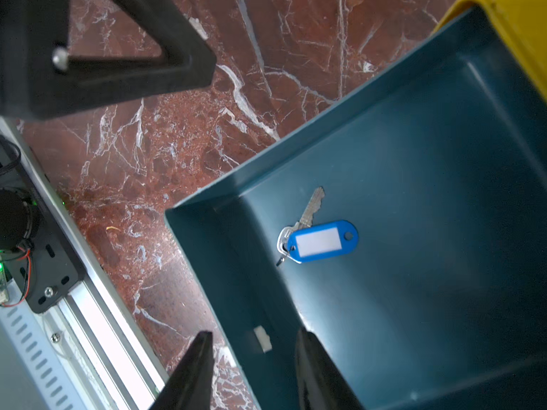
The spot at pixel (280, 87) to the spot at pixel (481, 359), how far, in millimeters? Around 254 mm, point to point.
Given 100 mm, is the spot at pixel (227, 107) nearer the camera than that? No
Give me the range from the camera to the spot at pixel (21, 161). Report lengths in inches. 10 in or so.
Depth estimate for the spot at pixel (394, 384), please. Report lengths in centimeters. About 17 cm.
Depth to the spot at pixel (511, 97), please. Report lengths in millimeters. I'd say 150 mm.
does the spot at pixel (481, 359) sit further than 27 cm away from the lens No
